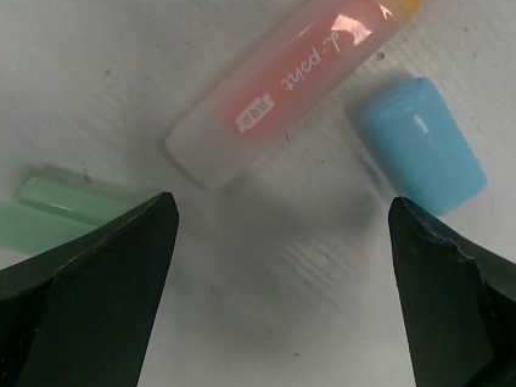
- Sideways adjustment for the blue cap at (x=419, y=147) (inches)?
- Right by 1.6 inches.
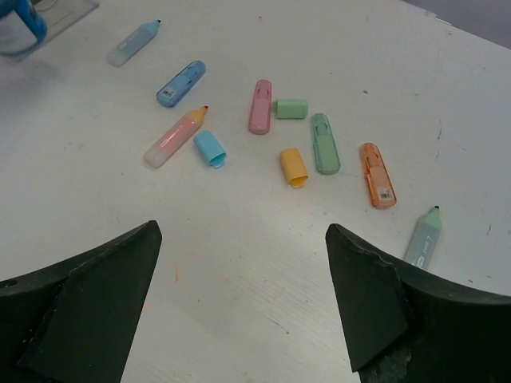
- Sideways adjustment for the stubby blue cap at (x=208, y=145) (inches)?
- Left by 1.9 inches.
